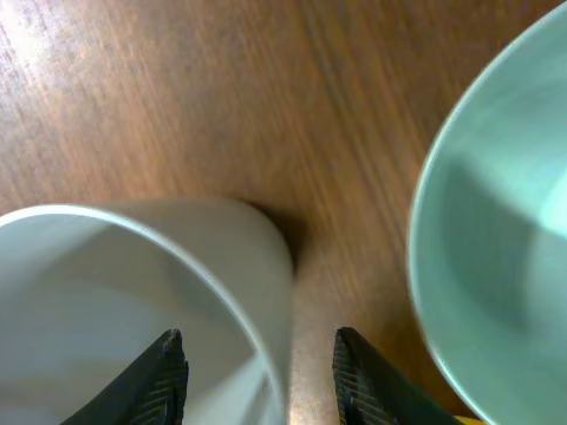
Under 6cm from the camera, the surface at (x=293, y=287)? -> No
Estimate the distance between the camera and the surface at (x=52, y=352). -> 10.4cm
Can you estimate how far the surface at (x=356, y=390) is from the surface at (x=77, y=133)? -> 14.5cm
Tell me: the surface at (x=393, y=342) or the surface at (x=356, y=390), which is nearer the camera? -> The surface at (x=356, y=390)
Is the surface at (x=77, y=133) at less than 20cm from the camera? -> Yes
I need to know if the surface at (x=473, y=27) is closer than 20cm to the camera. -> Yes
Work out how far the surface at (x=341, y=321) is from the camera's viewpoint. -> 15.0cm
If you stretched a string from the surface at (x=341, y=321) straight to the surface at (x=473, y=27), how long would it be? -> 11.2cm
